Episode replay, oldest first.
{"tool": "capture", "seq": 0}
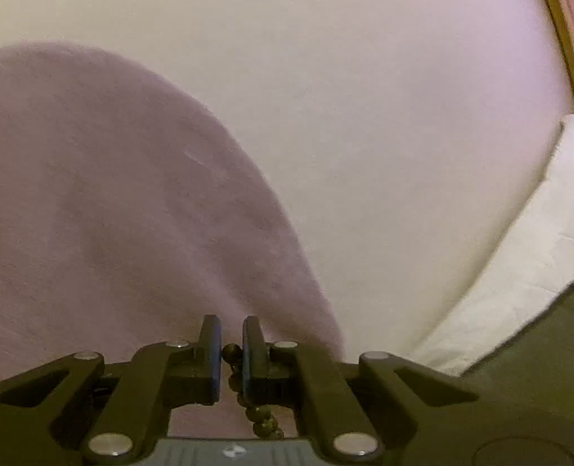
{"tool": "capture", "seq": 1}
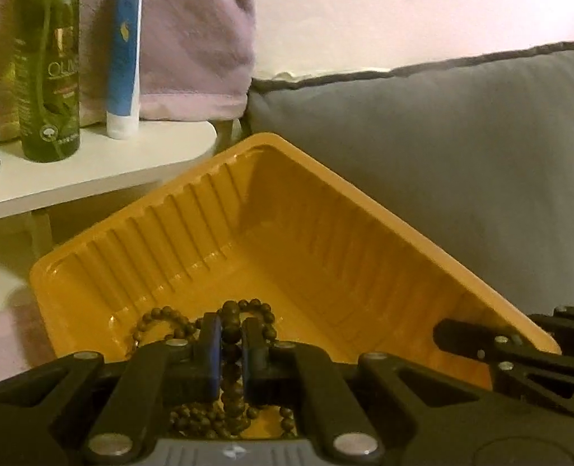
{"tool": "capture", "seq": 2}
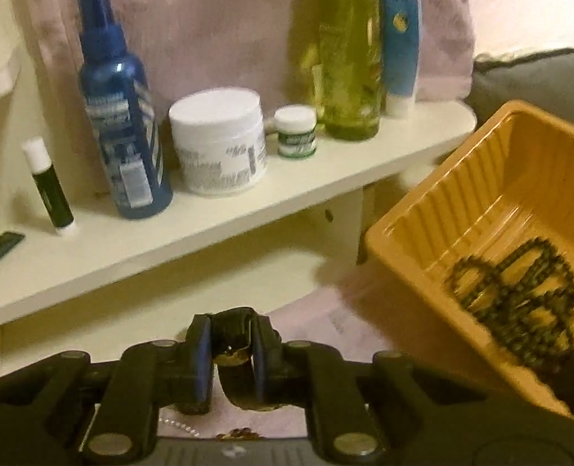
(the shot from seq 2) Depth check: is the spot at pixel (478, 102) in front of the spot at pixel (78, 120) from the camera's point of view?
No.

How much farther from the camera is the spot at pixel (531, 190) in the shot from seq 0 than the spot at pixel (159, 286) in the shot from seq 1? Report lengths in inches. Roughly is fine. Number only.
17

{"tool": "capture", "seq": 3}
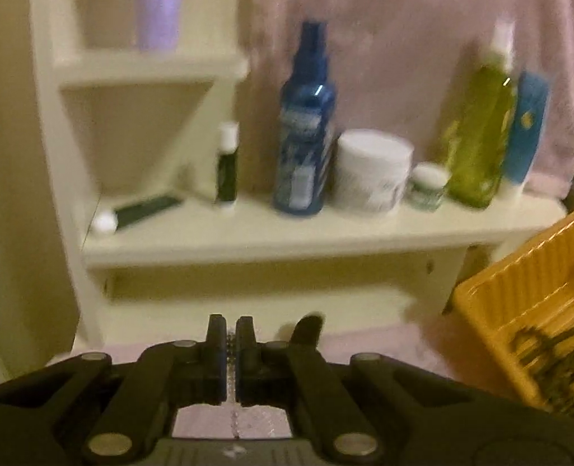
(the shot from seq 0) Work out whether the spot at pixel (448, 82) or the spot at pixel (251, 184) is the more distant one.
spot at pixel (448, 82)

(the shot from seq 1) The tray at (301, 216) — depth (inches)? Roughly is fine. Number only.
10

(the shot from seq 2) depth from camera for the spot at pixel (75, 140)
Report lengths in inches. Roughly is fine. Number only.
8

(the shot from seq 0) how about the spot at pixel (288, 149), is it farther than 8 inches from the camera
Yes.

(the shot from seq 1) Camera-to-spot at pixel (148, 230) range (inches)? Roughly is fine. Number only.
9

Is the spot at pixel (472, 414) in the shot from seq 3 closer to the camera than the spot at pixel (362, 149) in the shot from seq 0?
Yes.

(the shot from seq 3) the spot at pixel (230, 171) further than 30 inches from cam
No.

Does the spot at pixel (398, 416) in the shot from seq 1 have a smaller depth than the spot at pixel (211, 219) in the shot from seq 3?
Yes.

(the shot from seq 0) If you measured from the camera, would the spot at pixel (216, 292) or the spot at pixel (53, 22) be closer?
spot at pixel (53, 22)

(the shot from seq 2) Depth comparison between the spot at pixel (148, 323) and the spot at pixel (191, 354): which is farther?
spot at pixel (148, 323)

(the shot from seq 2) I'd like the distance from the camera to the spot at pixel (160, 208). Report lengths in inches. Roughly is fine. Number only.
9

